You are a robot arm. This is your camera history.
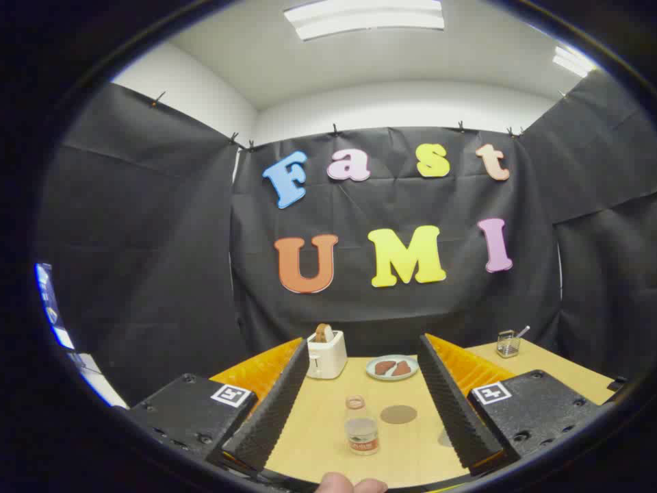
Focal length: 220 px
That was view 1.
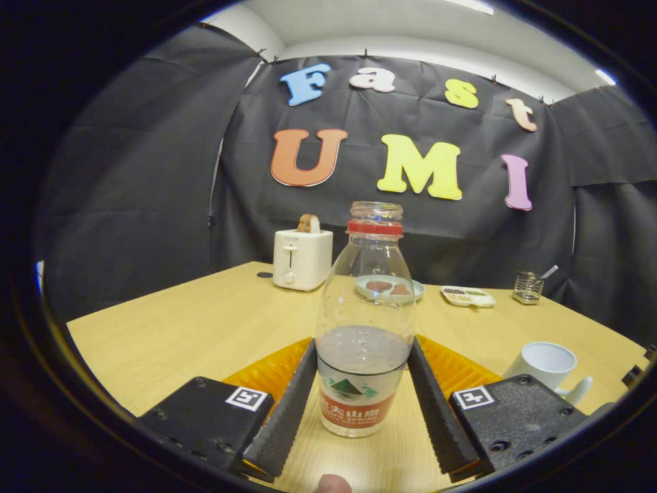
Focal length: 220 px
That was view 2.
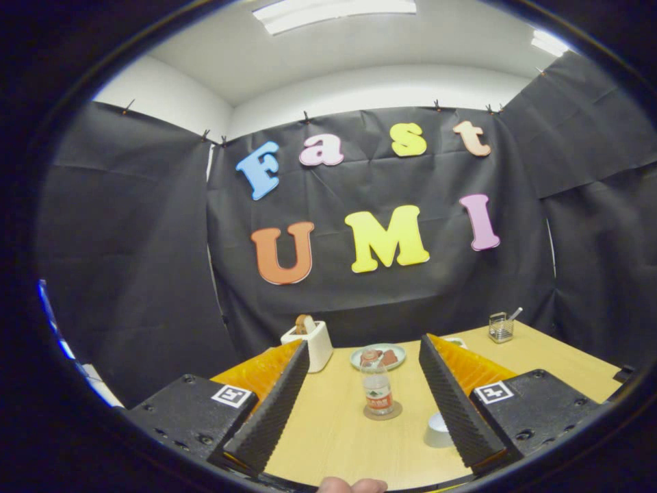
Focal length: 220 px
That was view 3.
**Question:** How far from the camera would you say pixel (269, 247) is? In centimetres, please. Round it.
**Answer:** It's 106 cm away.

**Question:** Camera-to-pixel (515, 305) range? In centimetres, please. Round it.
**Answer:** Depth: 80 cm.

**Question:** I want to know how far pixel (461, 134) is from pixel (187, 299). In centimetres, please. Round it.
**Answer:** 179 cm or so.

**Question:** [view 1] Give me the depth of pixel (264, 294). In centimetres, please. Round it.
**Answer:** The depth is 108 cm.

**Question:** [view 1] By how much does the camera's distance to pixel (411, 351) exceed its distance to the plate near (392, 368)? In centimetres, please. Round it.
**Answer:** The gap is 19 cm.

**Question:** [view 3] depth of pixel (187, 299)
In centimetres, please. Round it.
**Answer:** I'd say 90 cm.

